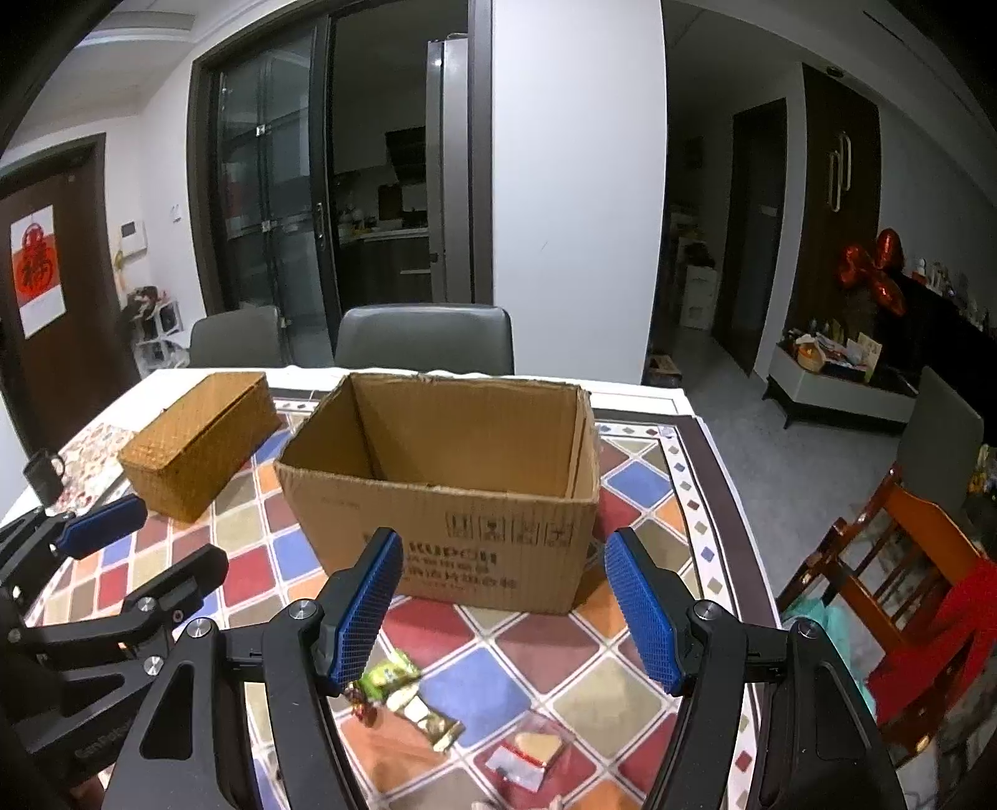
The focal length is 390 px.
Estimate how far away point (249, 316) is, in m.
0.823
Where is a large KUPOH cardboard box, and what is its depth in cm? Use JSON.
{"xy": [483, 473], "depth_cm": 40.3}
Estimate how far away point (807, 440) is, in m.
1.713
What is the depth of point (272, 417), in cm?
53.6
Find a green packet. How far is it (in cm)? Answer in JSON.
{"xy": [392, 673], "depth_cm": 24.5}
